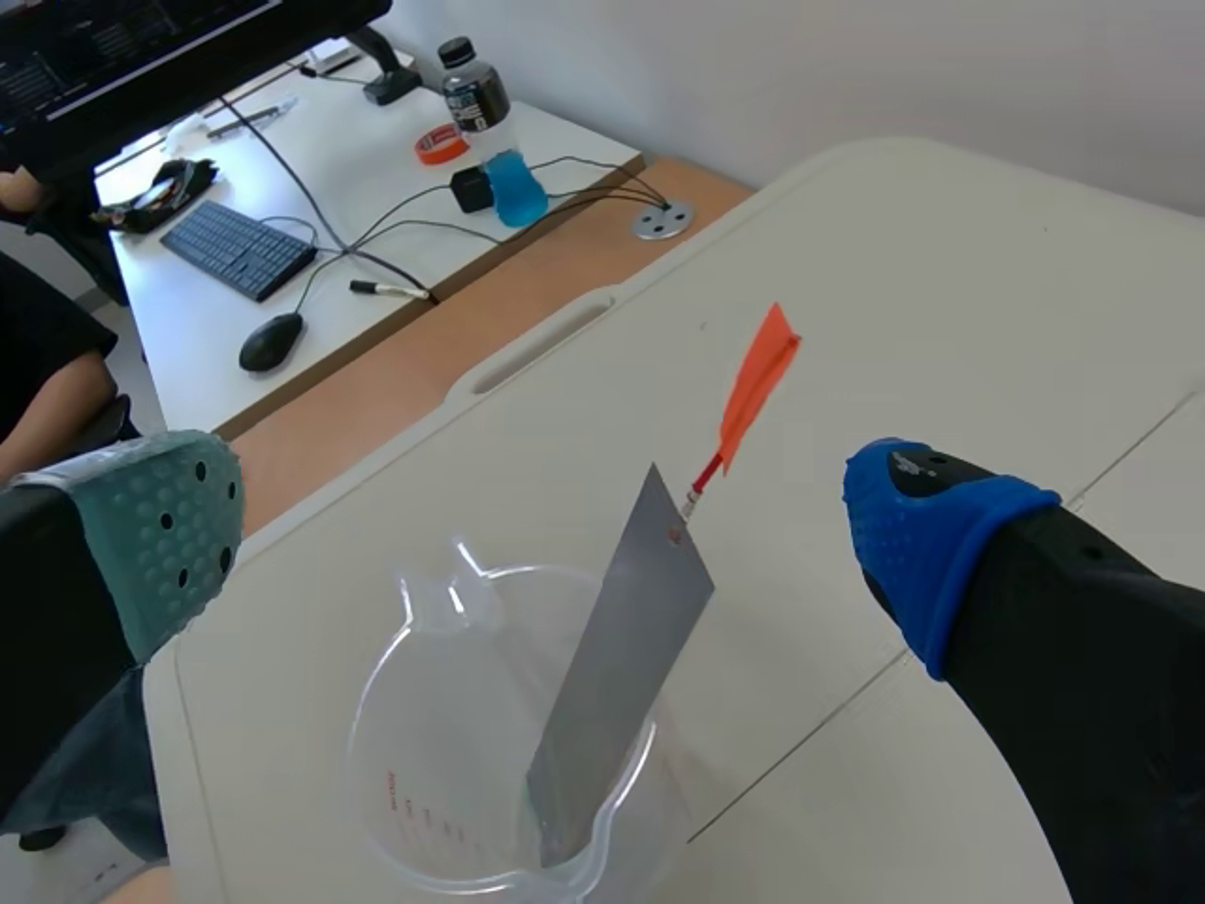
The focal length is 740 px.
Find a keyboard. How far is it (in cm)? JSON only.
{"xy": [232, 245], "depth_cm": 114.3}
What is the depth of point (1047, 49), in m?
0.493
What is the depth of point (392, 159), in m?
1.208
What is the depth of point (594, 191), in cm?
97.0
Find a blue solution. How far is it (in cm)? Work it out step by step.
Pixel: (520, 198)
Opposite edges: (497, 155), (531, 222)
Apparent size = √((531 - 497)² + (222 - 155)²) = 75 px
Physical size ≈ 9.1 cm
Distance from the camera = focal length × physical size / apparent size = 740 × 9.1 / 75 = 89.8 cm
